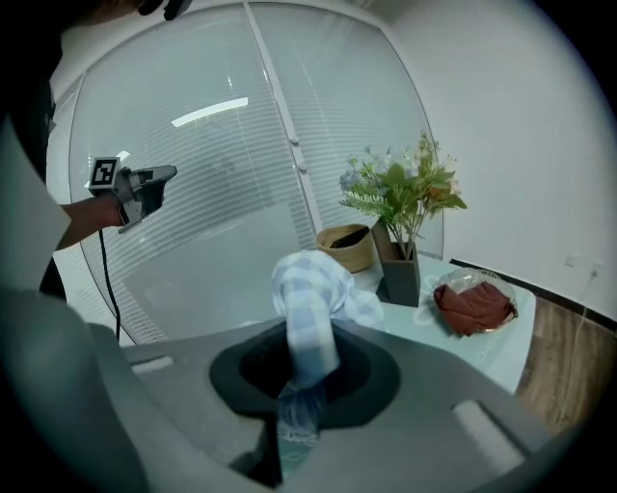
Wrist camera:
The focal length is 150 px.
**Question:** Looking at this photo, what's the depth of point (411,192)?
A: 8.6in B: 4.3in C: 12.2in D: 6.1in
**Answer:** A: 8.6in

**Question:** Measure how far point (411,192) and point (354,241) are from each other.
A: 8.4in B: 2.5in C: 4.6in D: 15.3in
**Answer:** A: 8.4in

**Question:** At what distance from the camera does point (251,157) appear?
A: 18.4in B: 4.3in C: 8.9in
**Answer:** A: 18.4in

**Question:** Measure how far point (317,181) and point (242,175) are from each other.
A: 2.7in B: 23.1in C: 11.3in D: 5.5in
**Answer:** C: 11.3in

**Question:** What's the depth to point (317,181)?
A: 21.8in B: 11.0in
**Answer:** A: 21.8in

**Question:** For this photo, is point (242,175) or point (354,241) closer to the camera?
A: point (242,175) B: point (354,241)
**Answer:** B: point (354,241)

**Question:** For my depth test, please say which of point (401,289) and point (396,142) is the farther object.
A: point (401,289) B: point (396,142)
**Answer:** B: point (396,142)

